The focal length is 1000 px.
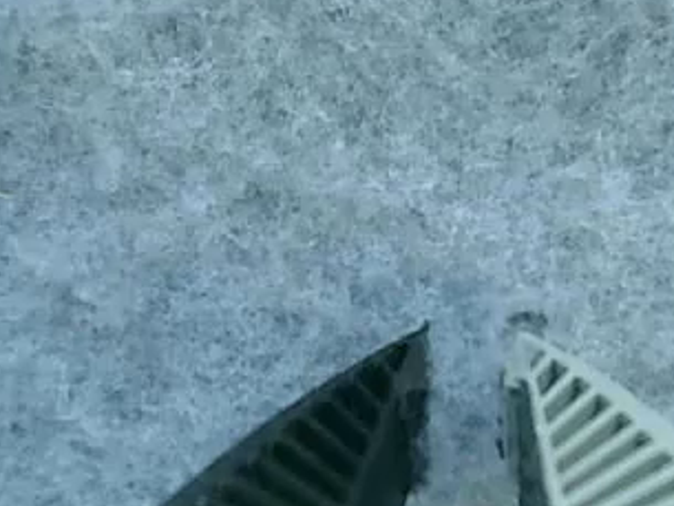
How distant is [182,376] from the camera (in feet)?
0.469

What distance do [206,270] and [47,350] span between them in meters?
0.026

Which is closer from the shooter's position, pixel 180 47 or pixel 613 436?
pixel 613 436

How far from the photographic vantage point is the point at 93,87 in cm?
14.6

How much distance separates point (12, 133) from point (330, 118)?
0.046 m

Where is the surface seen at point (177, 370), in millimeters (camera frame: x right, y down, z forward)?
(-22, 16, 143)

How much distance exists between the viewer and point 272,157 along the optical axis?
14.0 centimetres

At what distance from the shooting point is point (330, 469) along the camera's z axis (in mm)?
107

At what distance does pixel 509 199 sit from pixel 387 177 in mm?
17

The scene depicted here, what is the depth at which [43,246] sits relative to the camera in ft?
0.484

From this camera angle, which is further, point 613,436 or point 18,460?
point 18,460

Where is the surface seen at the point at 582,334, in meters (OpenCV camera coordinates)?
(0.032, 0.011, 0.130)

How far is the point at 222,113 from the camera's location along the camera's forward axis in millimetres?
142

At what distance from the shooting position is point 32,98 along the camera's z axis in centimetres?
14.8

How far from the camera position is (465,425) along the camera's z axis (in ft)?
0.438

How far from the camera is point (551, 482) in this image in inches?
4.00

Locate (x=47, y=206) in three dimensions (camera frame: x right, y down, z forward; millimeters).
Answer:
(-41, -7, 147)

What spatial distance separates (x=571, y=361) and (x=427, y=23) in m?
0.050

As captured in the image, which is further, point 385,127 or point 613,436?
point 385,127

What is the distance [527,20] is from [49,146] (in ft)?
0.228

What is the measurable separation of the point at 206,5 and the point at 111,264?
0.127ft
